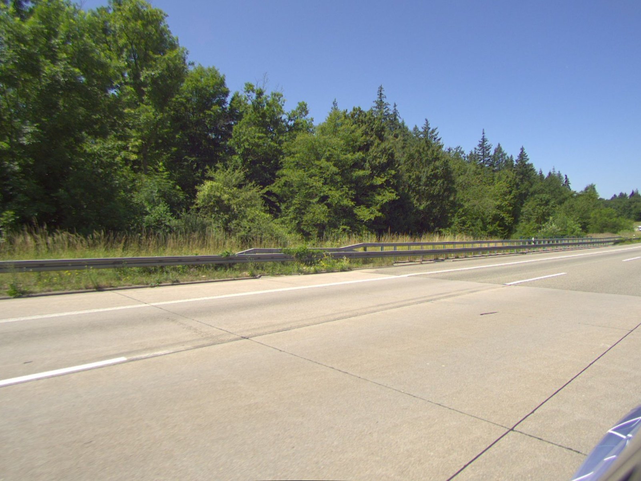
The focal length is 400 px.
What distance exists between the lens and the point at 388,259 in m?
22.5

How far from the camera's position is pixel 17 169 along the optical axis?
1415 centimetres

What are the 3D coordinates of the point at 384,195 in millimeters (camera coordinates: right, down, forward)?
(4667, -3154, 29093)

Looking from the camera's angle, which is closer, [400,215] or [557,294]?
[557,294]

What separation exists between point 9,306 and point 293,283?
7.62 meters

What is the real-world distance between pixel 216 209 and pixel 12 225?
340 inches

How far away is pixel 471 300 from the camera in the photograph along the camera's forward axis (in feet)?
31.7

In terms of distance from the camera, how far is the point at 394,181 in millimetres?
28984

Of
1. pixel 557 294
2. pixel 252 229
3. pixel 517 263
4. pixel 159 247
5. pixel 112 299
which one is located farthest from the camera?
pixel 517 263

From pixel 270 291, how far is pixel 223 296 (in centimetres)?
144

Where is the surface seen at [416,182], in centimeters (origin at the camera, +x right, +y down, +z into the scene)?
(945, -544, 3946)

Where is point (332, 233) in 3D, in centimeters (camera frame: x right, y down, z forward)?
(84, -51, 2925)

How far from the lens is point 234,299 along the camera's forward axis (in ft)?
31.7

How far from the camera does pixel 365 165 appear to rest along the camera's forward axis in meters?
29.2

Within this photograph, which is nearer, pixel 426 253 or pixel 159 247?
pixel 159 247

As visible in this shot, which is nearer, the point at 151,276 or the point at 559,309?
the point at 559,309

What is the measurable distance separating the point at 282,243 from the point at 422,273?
24.5ft

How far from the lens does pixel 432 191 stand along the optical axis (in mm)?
38045

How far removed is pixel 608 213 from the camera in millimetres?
80420

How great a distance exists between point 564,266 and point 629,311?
46.0 ft

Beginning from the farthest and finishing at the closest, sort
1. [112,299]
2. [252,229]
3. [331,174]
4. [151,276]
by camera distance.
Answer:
1. [331,174]
2. [252,229]
3. [151,276]
4. [112,299]

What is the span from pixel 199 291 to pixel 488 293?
26.0ft

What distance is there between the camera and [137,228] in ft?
69.7
